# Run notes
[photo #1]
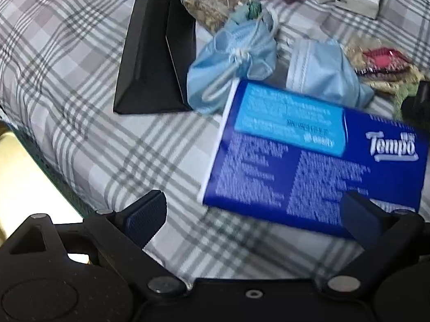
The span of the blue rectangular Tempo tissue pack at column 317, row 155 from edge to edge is 8.9 centimeters.
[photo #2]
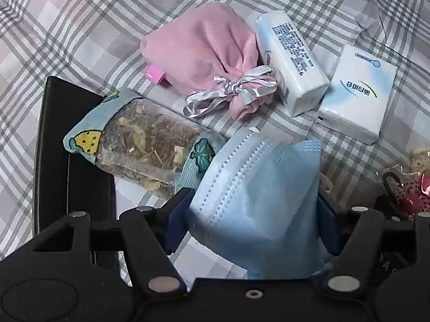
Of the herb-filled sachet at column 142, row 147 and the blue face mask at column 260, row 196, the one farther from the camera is the herb-filled sachet.
